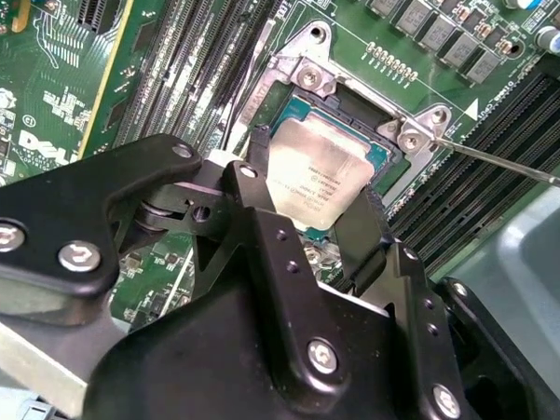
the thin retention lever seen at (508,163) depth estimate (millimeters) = 109
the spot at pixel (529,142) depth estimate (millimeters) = 143
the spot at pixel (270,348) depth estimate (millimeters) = 65
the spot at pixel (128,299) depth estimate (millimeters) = 209
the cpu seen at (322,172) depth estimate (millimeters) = 145
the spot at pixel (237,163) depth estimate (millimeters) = 110
